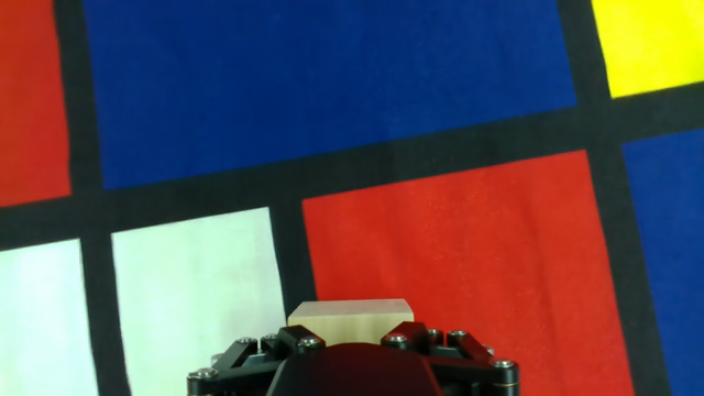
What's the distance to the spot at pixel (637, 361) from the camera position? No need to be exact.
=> I'd say 11 inches.
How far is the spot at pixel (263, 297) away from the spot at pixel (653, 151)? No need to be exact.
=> Somewhere around 10 inches.
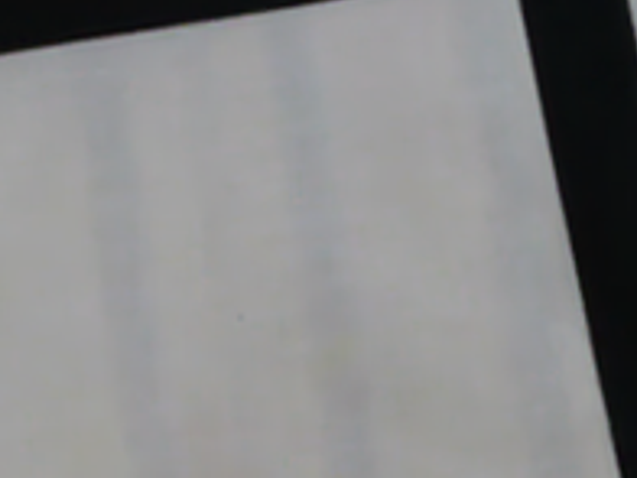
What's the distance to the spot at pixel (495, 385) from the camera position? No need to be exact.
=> I'd say 12 inches.
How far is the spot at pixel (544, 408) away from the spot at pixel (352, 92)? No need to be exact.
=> Somewhere around 3 inches.
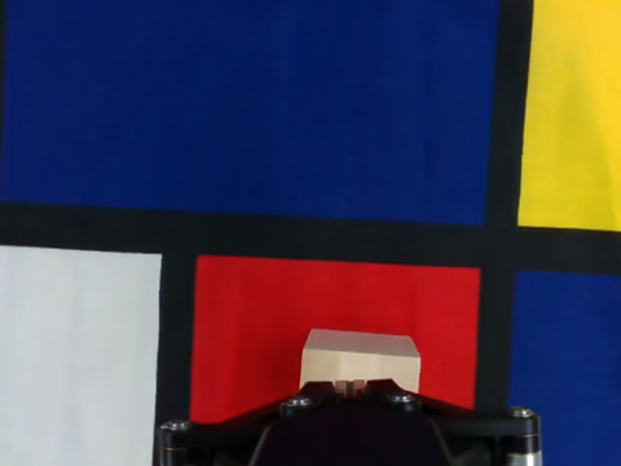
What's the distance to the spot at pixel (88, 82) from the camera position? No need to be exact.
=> I'd say 14 inches.
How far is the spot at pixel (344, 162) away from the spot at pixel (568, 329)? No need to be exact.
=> Somewhere around 7 inches.
